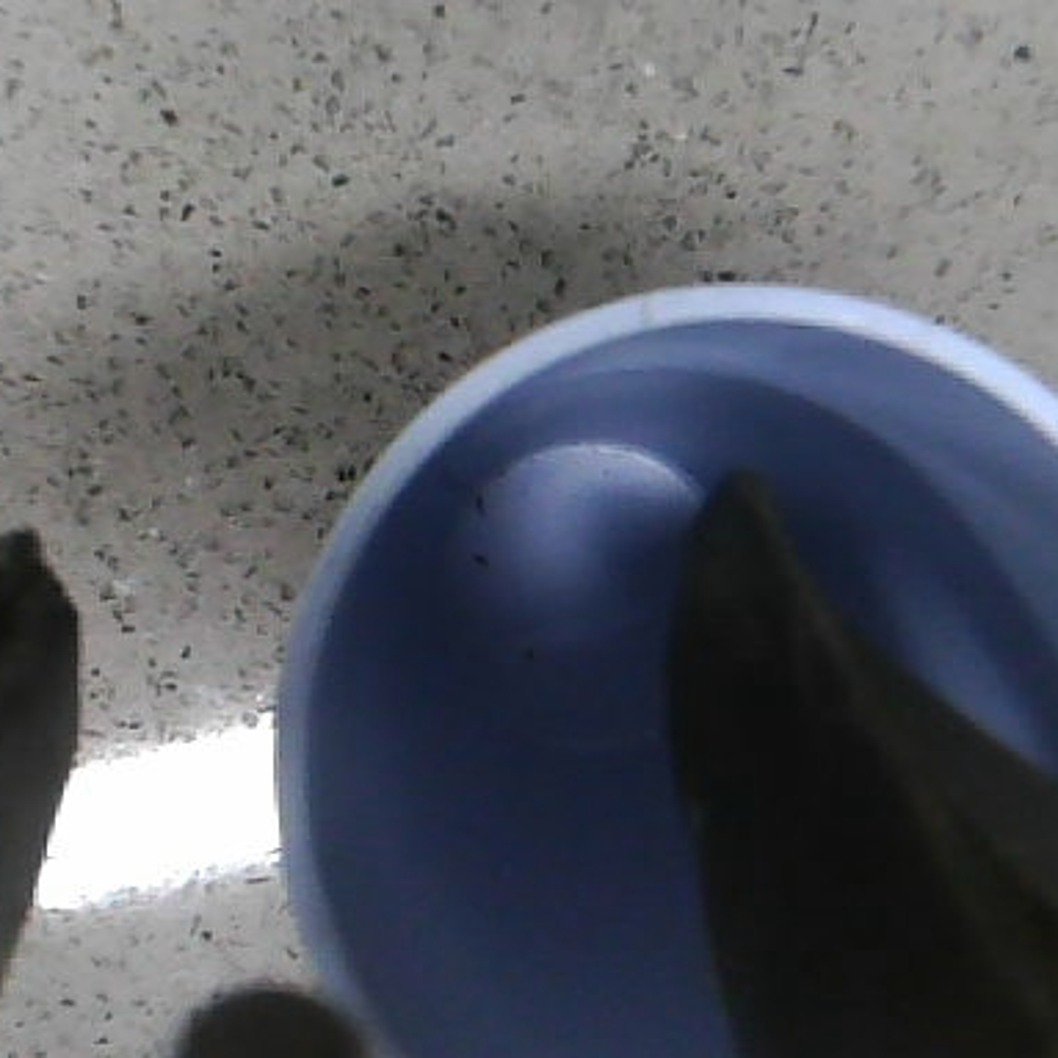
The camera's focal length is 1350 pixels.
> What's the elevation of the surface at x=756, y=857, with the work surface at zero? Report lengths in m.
0.115 m.
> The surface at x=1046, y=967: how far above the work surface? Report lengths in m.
0.149 m.
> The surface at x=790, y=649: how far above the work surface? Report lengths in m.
0.120 m.
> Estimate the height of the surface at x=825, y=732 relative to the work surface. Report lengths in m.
0.125 m.
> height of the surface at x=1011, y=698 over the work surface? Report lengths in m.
0.080 m.
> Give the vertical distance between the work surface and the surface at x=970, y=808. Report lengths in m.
0.139 m.
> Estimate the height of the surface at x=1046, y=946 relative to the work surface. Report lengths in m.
0.148 m.
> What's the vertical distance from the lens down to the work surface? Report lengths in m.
0.220 m.
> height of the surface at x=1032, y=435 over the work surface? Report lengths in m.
0.104 m.
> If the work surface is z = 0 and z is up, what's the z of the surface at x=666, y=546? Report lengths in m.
0.000 m.
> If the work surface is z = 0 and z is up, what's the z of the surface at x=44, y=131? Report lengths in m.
0.000 m.
